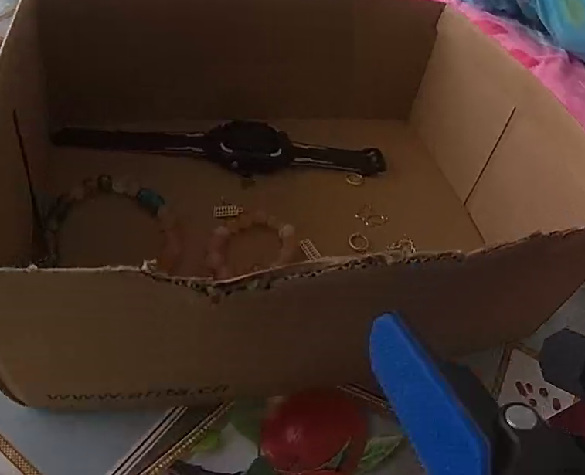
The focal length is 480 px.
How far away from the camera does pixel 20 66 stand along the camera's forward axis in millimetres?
203

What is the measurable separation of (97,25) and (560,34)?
23.51 inches

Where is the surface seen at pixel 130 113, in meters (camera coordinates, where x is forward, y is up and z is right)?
(0.320, 0.090, -0.115)

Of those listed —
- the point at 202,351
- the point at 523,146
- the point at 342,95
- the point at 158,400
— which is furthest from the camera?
the point at 342,95

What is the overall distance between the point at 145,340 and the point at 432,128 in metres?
0.304

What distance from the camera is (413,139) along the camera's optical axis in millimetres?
388

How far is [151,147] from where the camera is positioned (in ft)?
1.013

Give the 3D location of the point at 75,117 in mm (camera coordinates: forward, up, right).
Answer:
(307, 86, -154)

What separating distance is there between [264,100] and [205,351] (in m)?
0.232

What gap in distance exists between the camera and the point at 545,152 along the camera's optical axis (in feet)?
0.865

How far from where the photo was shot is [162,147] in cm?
31.1

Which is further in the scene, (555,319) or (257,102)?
(257,102)

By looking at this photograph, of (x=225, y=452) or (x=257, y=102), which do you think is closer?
(x=225, y=452)

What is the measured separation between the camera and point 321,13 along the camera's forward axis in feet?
0.992

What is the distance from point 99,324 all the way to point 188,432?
9.5 cm

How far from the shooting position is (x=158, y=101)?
0.320 metres

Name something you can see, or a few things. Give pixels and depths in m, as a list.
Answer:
- open cardboard box (251, 323): 0.152 m

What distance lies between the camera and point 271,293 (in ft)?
0.457
